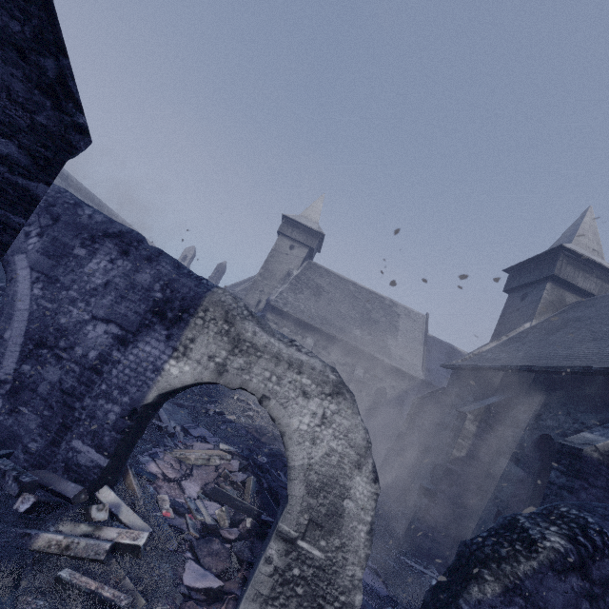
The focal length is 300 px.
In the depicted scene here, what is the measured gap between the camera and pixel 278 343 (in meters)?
5.39

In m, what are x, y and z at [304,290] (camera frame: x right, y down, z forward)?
(-0.04, -1.19, 26.17)

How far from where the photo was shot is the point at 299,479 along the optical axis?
185 inches

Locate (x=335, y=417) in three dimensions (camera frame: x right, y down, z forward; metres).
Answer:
(0.50, 1.83, 4.93)

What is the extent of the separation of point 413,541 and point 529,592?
787cm

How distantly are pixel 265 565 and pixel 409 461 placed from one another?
1220 centimetres

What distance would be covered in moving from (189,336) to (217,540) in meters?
3.85

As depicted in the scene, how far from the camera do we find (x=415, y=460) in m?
14.5

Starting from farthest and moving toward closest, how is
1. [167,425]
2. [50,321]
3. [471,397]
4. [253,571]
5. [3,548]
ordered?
1. [471,397]
2. [167,425]
3. [50,321]
4. [253,571]
5. [3,548]

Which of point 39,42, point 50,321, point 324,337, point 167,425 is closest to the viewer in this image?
point 39,42

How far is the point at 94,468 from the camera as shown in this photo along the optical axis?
16.3 feet

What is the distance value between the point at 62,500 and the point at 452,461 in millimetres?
10614

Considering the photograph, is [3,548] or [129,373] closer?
[3,548]

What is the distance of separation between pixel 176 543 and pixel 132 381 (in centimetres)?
303

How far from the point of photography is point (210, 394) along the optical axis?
15.7 m

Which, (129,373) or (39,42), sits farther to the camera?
(129,373)

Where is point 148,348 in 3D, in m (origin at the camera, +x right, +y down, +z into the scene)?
(-2.74, 0.78, 5.37)

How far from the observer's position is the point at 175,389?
17.4ft

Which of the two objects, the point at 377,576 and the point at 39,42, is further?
the point at 377,576

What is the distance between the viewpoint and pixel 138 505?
545 cm

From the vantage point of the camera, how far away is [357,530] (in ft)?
14.8

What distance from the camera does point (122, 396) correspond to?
5.18 m

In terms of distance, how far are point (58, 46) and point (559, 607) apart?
7.96 metres
